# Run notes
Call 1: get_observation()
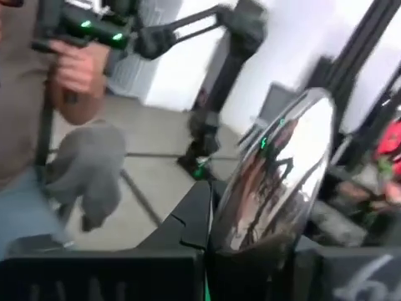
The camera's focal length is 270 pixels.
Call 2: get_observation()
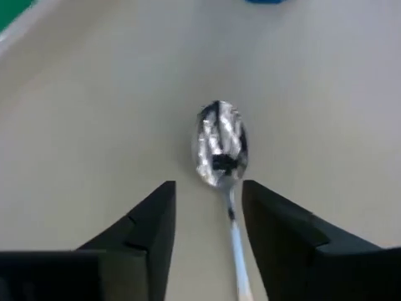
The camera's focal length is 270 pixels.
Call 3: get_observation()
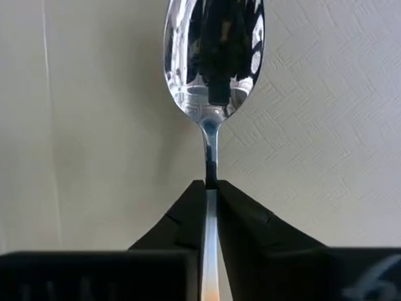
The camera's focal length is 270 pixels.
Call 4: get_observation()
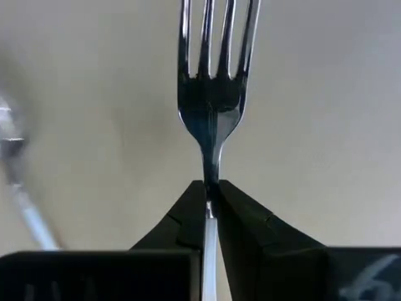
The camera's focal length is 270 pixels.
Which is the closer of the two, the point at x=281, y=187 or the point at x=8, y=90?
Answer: the point at x=8, y=90
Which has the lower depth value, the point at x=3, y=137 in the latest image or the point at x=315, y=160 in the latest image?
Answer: the point at x=3, y=137 in the latest image
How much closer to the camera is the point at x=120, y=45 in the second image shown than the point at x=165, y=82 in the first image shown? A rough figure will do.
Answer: 3.2 m
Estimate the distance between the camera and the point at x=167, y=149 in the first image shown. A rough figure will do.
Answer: about 2.7 m
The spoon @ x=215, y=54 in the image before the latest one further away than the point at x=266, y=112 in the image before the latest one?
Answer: nope
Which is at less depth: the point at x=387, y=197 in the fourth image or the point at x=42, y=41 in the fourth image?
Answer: the point at x=42, y=41 in the fourth image
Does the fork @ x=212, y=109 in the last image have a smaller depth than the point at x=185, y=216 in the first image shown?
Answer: nope
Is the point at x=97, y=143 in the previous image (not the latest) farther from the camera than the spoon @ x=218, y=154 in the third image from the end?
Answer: nope
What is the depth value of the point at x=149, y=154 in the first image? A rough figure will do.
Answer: about 2.5 m
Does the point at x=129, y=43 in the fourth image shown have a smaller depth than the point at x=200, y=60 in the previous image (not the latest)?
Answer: nope
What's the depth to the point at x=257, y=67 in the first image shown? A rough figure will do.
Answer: about 3.7 m
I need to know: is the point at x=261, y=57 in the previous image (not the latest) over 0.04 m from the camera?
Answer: yep
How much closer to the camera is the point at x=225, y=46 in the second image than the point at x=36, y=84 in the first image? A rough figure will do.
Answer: 0.4 m
